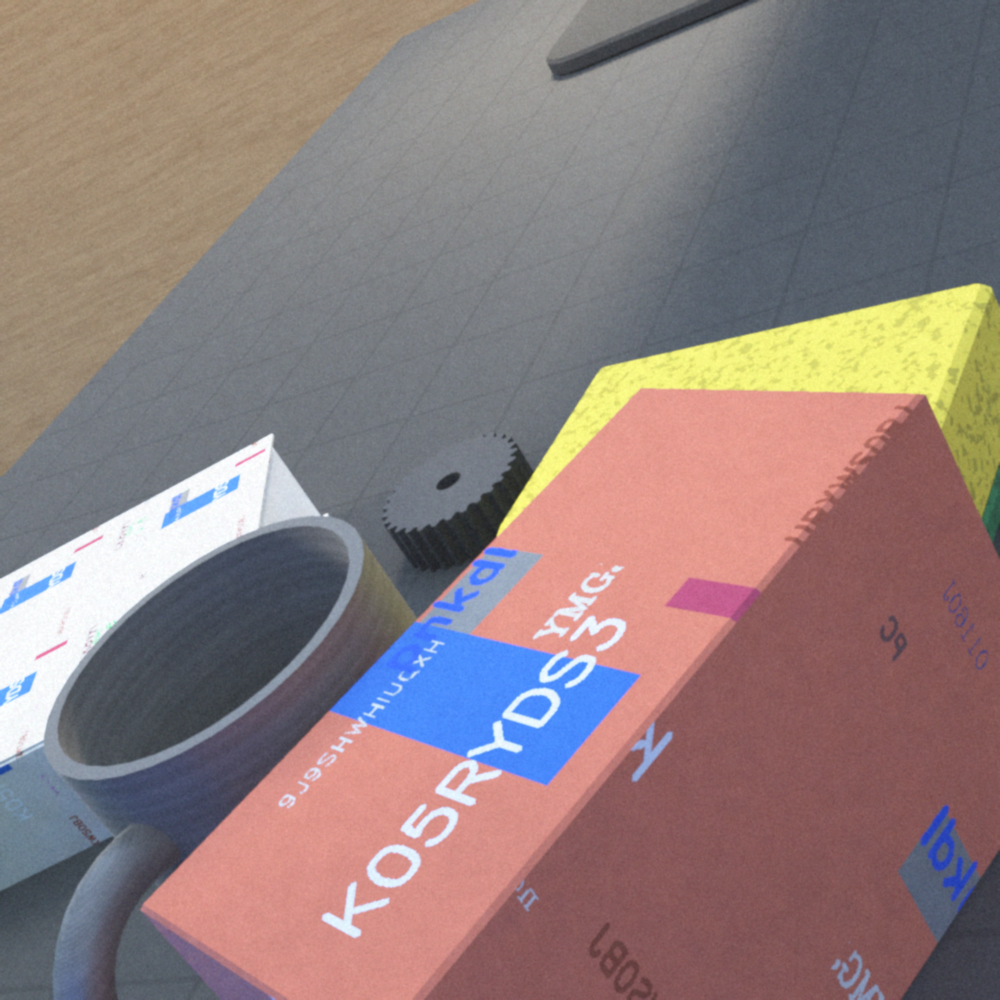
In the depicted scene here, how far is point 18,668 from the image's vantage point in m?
0.44

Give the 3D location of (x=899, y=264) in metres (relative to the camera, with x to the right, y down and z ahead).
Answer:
(0.116, -0.069, 0.445)

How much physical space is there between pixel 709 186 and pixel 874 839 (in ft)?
1.23

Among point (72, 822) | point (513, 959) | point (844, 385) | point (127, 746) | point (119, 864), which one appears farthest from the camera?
point (72, 822)

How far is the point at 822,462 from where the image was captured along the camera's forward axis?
0.23m

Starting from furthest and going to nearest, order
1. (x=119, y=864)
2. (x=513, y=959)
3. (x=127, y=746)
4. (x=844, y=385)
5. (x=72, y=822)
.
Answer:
(x=72, y=822) > (x=844, y=385) > (x=127, y=746) > (x=119, y=864) > (x=513, y=959)

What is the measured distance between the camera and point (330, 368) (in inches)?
24.36

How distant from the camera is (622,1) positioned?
823mm

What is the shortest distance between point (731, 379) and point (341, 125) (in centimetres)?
66.6

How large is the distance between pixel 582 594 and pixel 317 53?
3.31 metres

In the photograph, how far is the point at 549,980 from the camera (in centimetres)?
19.7

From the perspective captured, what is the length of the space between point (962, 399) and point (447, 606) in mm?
129

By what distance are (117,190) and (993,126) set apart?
3.37 m

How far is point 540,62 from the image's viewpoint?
849mm

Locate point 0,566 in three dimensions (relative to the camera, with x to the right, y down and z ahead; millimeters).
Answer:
(-205, 27, 627)

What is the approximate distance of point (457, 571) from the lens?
0.43 m

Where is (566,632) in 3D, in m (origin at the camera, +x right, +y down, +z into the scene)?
(0.010, 0.020, 0.232)

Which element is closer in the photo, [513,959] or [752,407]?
[513,959]

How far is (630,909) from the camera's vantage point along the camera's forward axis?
20.5 cm

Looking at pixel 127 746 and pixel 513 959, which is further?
pixel 127 746

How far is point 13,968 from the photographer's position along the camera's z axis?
381mm

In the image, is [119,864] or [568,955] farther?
[119,864]

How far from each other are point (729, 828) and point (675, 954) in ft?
0.06
